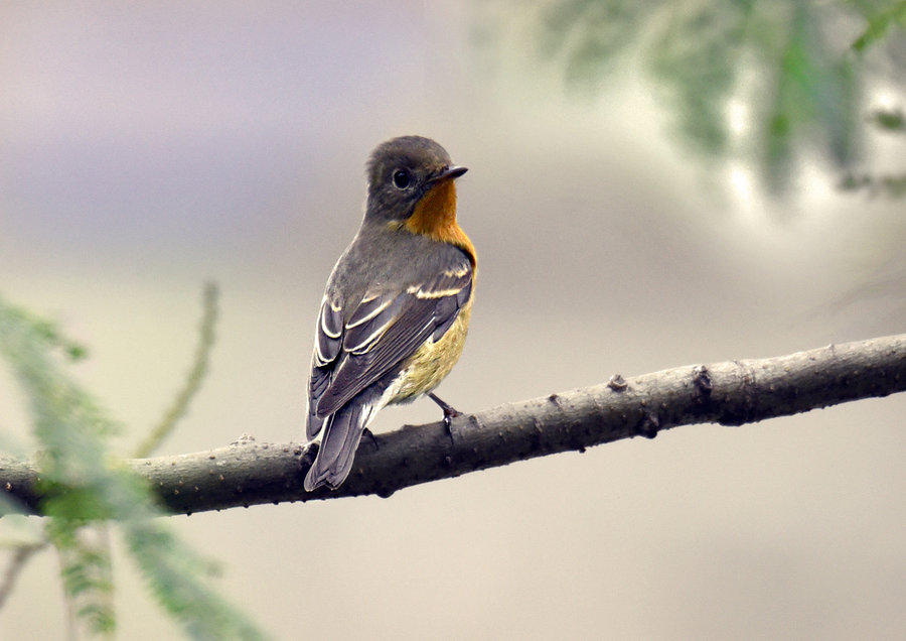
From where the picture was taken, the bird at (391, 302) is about 18.2 inches away.
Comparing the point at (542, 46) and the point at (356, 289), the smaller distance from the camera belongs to the point at (542, 46).
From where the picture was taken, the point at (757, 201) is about 10.6 inches away.
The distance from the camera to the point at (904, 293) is 11.1 inches.
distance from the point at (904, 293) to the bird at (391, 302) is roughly 8.3 inches
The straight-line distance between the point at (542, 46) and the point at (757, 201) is 2.0 inches.
